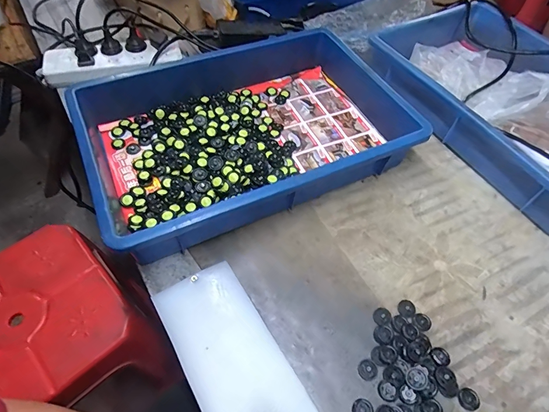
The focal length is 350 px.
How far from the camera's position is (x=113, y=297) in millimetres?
554

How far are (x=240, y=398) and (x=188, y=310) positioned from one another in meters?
0.103

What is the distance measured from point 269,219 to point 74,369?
0.353 meters

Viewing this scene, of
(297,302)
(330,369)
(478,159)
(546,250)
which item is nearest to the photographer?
(330,369)

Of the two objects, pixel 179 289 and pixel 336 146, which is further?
pixel 336 146

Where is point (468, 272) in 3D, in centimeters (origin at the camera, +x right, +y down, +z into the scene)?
(24.3, 8.3, 43.4)

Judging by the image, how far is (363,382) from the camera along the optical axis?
35.4cm

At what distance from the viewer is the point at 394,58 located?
0.546 meters

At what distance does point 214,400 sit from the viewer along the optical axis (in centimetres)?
33.3

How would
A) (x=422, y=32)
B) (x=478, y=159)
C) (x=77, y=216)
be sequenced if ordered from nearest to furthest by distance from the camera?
(x=478, y=159), (x=422, y=32), (x=77, y=216)

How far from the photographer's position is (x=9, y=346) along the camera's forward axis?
1.639ft

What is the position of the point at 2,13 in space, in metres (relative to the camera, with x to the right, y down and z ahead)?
(-0.635, -0.450, 0.805)

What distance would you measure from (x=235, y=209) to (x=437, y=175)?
32.0cm

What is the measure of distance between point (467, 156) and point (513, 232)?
0.413 ft

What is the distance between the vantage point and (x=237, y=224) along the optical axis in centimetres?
43.8

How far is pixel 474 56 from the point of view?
0.610 m

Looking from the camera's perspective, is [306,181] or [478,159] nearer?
[306,181]

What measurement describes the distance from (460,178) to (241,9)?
0.502 meters

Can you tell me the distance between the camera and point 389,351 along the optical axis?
0.368 m

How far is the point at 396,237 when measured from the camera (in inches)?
17.98

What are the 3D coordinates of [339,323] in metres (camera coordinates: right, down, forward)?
(0.073, 0.132, 0.388)

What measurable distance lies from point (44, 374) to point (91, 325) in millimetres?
82

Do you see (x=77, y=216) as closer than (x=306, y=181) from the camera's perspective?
No
